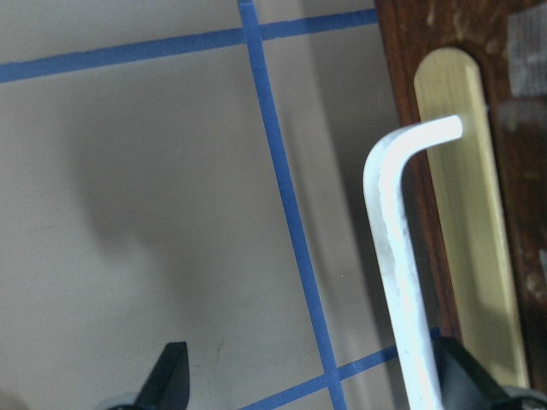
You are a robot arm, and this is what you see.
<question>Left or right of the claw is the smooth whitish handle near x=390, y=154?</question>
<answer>Right.</answer>
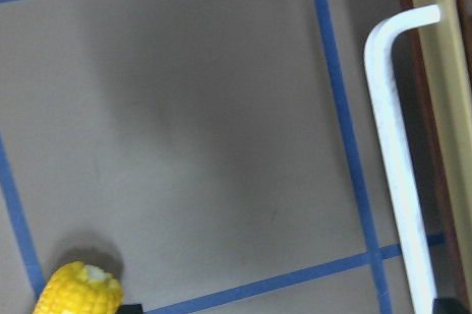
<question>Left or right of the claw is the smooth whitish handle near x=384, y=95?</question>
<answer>Right.</answer>
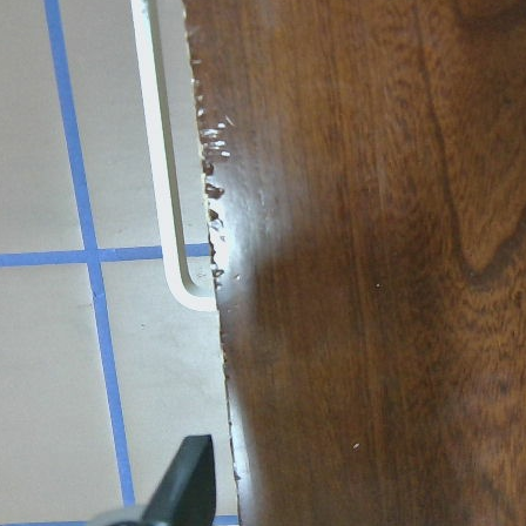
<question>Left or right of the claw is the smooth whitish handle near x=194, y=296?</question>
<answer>Left.</answer>
